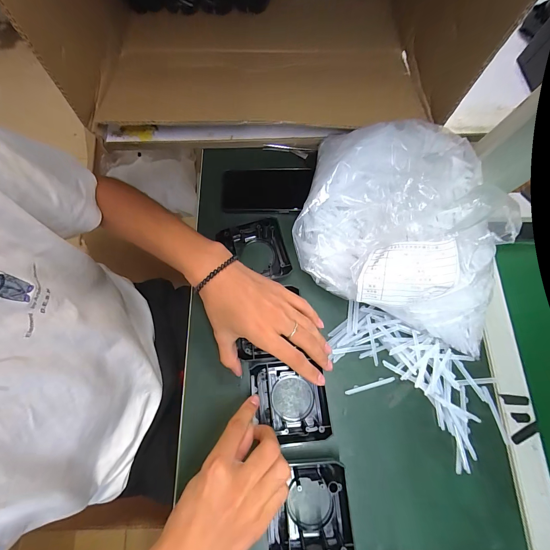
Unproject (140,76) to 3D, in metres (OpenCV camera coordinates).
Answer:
(-0.255, -0.376, 0.519)

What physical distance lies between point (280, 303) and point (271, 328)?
33 mm

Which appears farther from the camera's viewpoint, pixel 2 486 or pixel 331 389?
pixel 331 389

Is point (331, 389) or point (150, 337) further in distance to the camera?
point (150, 337)

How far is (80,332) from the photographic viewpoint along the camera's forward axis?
319mm

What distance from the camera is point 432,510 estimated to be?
1.130 ft

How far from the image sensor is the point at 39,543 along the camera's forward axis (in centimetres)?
88.8

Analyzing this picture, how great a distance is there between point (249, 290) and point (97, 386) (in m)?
0.231

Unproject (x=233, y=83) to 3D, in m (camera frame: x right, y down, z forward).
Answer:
(-0.073, -0.339, 0.492)

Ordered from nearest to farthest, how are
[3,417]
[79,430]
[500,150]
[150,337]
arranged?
[3,417], [79,430], [500,150], [150,337]

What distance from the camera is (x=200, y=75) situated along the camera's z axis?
48.0cm

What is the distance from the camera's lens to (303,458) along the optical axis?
353mm

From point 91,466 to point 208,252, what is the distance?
1.096 ft

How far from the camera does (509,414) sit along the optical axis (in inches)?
14.89

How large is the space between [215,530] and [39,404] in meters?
0.202

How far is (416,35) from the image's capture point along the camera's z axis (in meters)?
0.521

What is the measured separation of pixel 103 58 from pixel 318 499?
2.614ft

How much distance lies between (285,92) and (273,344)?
45.3 cm

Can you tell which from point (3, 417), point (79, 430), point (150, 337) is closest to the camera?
point (3, 417)

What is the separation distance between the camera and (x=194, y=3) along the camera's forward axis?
50.1cm

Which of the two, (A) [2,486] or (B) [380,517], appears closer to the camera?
(A) [2,486]

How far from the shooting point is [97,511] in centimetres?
59.9

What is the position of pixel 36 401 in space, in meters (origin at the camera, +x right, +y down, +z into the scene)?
(-0.229, 0.121, 0.269)
